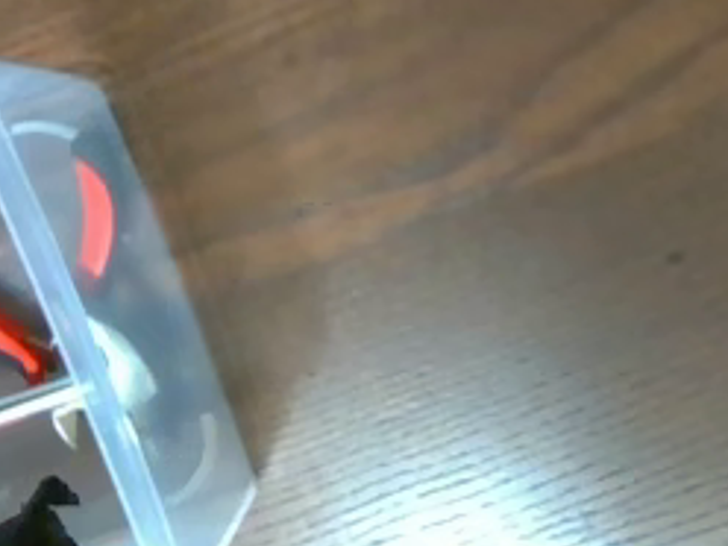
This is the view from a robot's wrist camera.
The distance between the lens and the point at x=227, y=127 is 34.3cm.
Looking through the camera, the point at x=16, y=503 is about 38.1cm away.
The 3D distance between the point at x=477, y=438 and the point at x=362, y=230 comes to 8.5cm.
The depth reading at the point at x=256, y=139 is 34.1cm.
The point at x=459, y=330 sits 33.8cm from the camera.
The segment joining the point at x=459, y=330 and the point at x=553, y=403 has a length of 4.3cm.
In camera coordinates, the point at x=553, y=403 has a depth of 33.6cm.
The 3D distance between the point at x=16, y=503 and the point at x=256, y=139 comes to 16.4cm.
